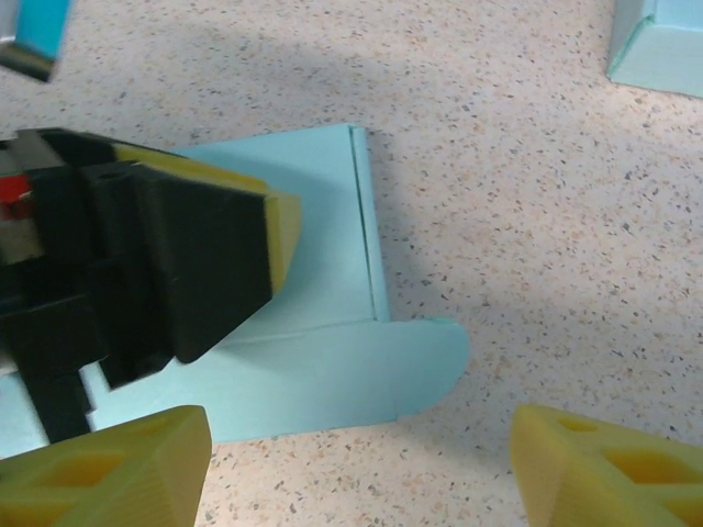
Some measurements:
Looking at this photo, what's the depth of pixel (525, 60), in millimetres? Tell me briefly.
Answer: The distance from the camera to pixel (525, 60) is 267 millimetres.
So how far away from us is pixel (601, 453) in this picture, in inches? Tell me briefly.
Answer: In camera coordinates, pixel (601, 453) has a depth of 3 inches.
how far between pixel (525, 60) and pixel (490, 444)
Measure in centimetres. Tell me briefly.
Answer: distance from pixel (525, 60) to pixel (490, 444) is roughly 23 centimetres
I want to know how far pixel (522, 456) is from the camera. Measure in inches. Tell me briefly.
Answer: Pixel (522, 456) lies at roughly 4 inches from the camera.
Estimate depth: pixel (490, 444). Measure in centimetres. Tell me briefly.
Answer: Pixel (490, 444) lies at roughly 20 centimetres from the camera.
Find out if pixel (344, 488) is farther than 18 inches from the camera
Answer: No
